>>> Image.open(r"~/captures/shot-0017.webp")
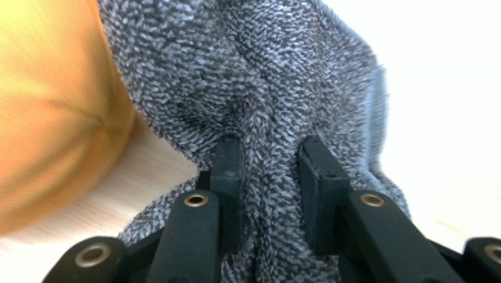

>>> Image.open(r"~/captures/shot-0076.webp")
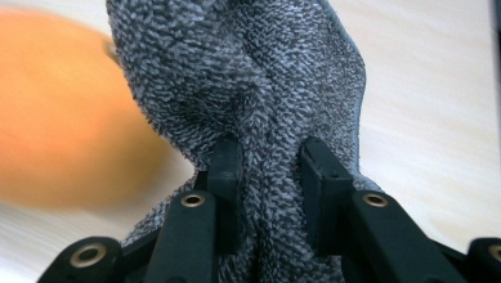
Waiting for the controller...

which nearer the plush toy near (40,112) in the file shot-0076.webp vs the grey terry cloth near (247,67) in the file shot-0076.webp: The grey terry cloth
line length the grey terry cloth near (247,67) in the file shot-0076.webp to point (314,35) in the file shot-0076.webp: 33 mm
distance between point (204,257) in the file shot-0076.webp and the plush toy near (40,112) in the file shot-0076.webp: 253 mm
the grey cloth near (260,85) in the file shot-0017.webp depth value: 89 mm
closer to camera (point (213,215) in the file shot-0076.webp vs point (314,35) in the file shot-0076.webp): Point (213,215) in the file shot-0076.webp
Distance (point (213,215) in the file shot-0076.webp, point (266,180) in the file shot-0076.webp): 27 mm
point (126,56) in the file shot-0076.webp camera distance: 78 mm
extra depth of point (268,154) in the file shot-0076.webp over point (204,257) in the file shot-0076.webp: 37 mm
